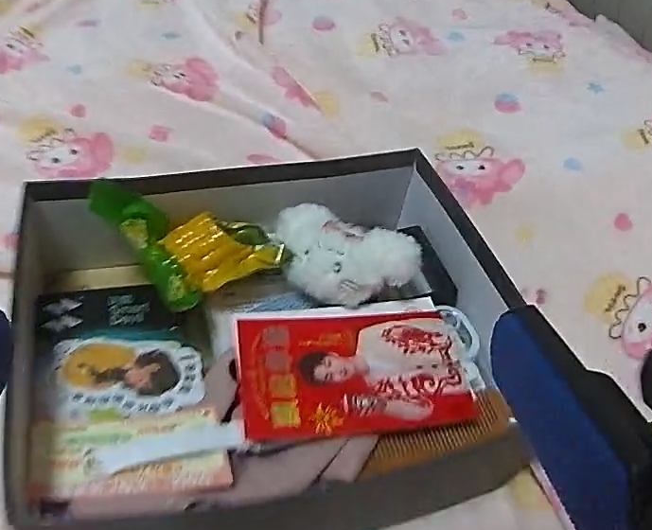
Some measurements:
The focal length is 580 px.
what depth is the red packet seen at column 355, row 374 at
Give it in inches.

Roughly 14.2 inches.

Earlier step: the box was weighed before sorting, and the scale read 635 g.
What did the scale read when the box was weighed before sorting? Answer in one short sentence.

The scale read 635 g.

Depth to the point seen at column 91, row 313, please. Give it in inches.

Roughly 15.0 inches.

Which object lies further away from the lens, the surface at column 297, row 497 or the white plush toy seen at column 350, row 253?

The white plush toy seen at column 350, row 253.

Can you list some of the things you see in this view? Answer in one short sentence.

I see an open box holding a red card with a person on it, a fluffy white toy, a comb, and green and yellow wrappers, all on a pink patterned sheet.

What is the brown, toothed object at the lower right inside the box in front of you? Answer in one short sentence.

It is a comb.

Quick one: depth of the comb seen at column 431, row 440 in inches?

Roughly 13.5 inches.

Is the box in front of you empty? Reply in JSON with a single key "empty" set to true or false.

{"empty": false}

